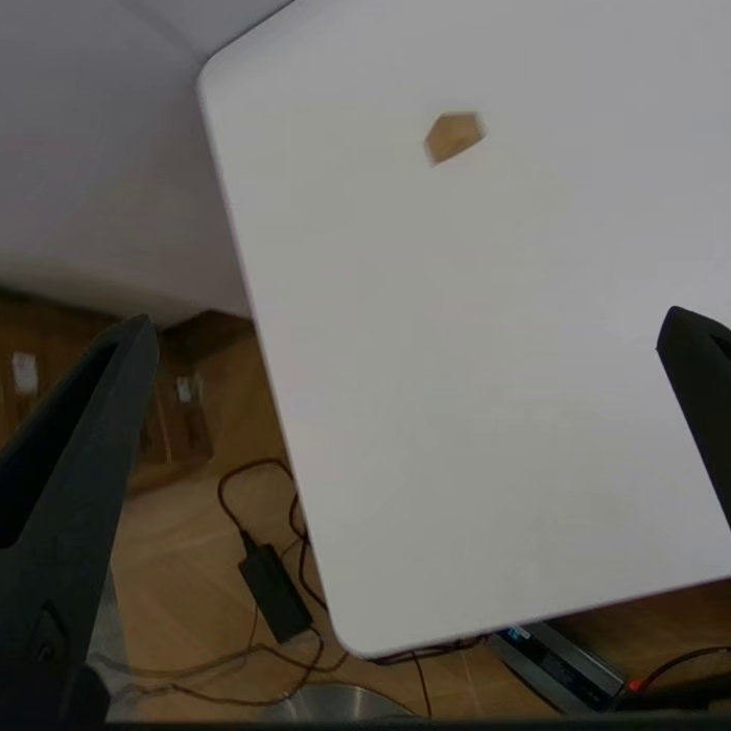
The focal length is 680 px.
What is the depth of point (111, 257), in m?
1.028
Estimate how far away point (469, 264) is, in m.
0.544
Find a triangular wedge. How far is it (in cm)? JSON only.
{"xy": [454, 136], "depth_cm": 54.6}
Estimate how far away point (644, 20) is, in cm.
50.6
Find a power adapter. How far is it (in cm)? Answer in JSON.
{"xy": [275, 591], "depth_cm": 142.7}
